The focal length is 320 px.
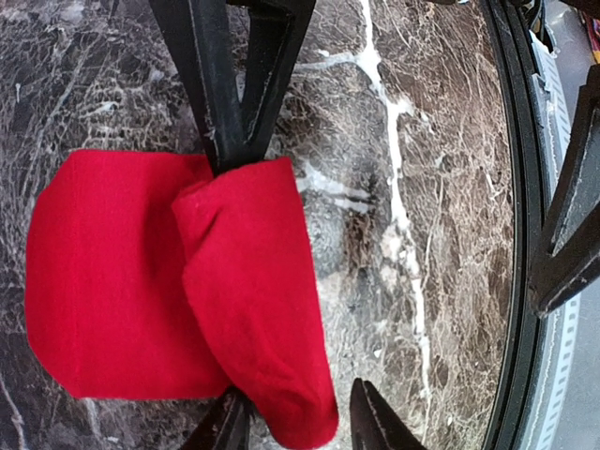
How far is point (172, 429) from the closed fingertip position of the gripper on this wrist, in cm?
4.8

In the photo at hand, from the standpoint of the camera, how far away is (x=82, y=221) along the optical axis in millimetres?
84

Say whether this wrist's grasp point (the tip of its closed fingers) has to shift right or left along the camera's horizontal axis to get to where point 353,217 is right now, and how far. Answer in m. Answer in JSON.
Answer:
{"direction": "right", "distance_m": 0.022}

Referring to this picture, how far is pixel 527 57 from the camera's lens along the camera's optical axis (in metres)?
0.21

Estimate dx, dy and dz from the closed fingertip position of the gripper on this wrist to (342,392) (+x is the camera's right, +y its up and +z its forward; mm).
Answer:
(18, -14, 24)

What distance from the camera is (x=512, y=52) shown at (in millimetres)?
195

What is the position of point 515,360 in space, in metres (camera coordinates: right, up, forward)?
(0.141, -0.085, 0.158)

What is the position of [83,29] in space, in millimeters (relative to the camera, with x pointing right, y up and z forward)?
(-81, 77, 91)

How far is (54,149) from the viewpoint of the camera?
86 mm

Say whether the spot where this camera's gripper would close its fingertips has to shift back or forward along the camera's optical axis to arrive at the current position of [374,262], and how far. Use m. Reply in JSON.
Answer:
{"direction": "forward", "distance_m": 0.034}

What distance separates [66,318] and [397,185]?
0.439 ft

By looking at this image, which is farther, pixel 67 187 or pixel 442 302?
pixel 442 302

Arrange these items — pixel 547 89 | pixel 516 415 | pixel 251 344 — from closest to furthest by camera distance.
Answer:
pixel 251 344 → pixel 516 415 → pixel 547 89

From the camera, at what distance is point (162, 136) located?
3.94 inches

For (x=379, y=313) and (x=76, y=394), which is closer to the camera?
(x=76, y=394)

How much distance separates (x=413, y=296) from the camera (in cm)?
13.0

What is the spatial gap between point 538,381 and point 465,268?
132 mm

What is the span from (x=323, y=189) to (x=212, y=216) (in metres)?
0.06

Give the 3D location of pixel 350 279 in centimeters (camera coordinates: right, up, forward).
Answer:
(2.2, -2.0, 12.0)

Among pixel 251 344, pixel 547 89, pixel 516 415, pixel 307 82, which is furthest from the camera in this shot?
pixel 547 89

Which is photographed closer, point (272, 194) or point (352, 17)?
point (272, 194)

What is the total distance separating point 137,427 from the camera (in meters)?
0.09

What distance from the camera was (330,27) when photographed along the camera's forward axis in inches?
5.10

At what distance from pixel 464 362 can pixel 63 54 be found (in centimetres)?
22.7

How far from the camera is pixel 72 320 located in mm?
80

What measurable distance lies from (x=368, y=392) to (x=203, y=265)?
0.179 feet

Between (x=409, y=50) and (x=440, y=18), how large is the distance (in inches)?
2.15
